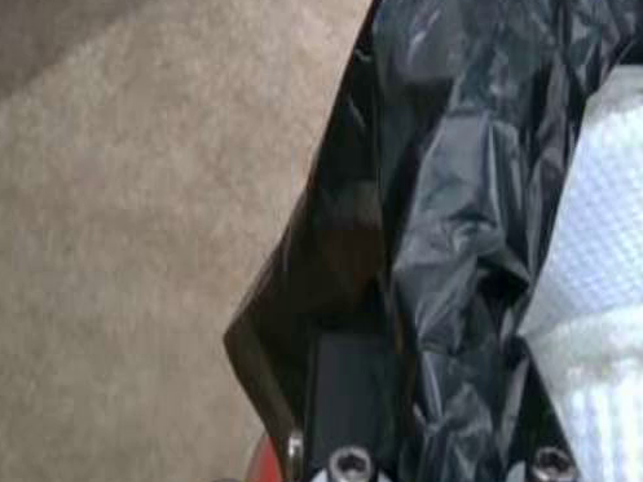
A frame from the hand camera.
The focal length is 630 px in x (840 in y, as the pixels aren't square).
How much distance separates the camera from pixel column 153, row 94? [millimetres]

Close to 617 millimetres.

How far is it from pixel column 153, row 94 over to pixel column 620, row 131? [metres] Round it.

The distance is about 0.52 metres.

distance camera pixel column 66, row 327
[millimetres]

I'd say 486 millimetres.

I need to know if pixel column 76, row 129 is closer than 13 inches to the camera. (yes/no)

no

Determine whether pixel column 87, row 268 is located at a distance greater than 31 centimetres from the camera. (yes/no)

yes

